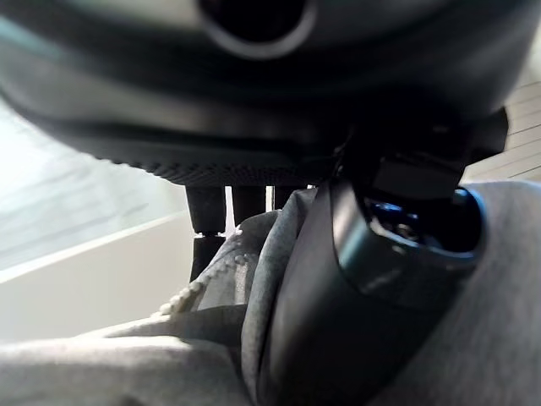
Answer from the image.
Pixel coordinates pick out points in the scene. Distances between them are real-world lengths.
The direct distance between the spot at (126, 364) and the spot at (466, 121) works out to 9.8 cm.
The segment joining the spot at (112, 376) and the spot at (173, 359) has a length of 1.4 cm.
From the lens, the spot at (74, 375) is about 6.0 cm away.
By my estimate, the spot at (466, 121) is 5.5 cm from the camera.
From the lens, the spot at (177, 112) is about 5.2 cm away.
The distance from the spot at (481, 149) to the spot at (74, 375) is 10.9 cm.
